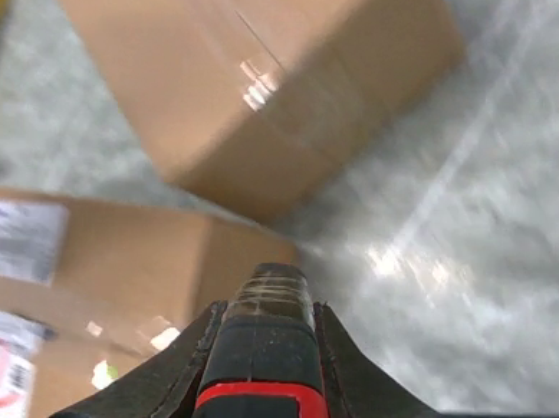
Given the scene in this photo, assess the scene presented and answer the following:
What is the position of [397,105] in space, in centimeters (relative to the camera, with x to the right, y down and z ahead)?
(6.8, -5.9, 32.9)

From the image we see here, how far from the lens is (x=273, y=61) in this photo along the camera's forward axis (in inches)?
10.40

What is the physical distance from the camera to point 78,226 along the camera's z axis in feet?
1.033

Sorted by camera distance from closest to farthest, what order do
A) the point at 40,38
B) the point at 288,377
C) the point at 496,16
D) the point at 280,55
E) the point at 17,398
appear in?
the point at 288,377 → the point at 280,55 → the point at 17,398 → the point at 496,16 → the point at 40,38

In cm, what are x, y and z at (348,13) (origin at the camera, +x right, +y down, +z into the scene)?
(3.1, -8.6, 25.5)

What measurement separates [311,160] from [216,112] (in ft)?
0.237

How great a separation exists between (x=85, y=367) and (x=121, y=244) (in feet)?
0.216

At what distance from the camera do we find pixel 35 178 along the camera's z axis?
0.492 metres

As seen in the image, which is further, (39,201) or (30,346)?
(39,201)

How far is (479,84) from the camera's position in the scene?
1.065 ft

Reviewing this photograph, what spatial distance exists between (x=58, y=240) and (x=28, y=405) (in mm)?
92

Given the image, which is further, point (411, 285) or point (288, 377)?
point (411, 285)

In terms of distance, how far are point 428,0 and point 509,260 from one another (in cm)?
13.7

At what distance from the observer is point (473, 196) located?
31.0 cm

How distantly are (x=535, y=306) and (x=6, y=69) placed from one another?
0.507m

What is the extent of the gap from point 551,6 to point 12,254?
0.340m

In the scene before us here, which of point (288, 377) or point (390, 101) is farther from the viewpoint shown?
point (390, 101)

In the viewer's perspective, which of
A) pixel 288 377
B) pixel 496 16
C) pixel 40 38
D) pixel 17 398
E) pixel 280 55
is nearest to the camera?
pixel 288 377

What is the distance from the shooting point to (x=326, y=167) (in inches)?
13.32

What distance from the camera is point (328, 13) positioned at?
0.257m

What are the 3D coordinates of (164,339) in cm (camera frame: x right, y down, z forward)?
(-5.5, 6.3, 26.8)

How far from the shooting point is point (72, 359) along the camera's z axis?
0.966 feet

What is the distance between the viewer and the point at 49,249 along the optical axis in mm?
322
